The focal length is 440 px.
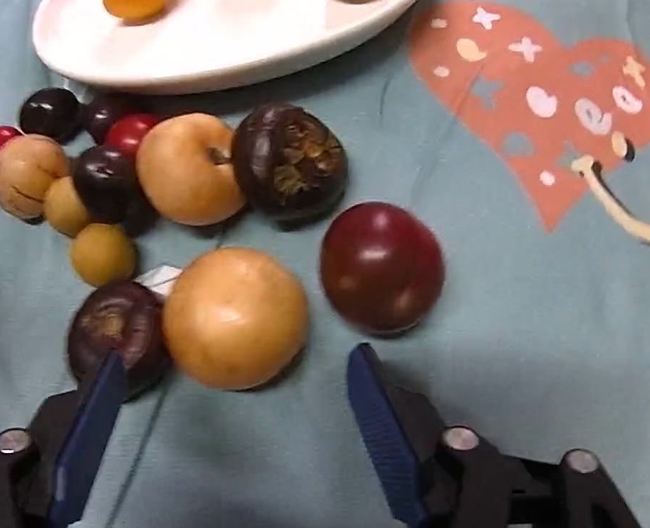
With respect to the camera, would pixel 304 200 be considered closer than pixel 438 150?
Yes

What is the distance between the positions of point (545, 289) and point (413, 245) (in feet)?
0.208

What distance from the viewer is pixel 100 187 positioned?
0.477 ft

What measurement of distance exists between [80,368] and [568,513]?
14.2 centimetres

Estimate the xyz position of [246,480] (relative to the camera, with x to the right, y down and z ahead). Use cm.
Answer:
(-2.3, 7.1, 13.0)

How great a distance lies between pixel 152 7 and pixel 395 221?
0.200 m

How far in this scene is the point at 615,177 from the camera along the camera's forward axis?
0.164m

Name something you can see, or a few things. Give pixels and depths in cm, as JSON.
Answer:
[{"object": "tan round fruit", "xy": [234, 317], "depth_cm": 11.8}]

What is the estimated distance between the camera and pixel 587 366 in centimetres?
13.6

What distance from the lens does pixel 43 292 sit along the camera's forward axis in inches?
6.36

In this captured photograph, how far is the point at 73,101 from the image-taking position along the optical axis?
19.1 centimetres

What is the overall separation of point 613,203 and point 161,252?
0.627 feet

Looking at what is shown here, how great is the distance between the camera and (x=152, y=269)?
0.539 ft

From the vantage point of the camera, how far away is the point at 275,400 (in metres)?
0.141

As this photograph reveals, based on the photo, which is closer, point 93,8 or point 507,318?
point 507,318

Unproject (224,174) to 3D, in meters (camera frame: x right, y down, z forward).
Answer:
(-0.035, -0.031, 0.149)

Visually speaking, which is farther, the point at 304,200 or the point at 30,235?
the point at 30,235

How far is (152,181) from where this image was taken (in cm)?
14.4
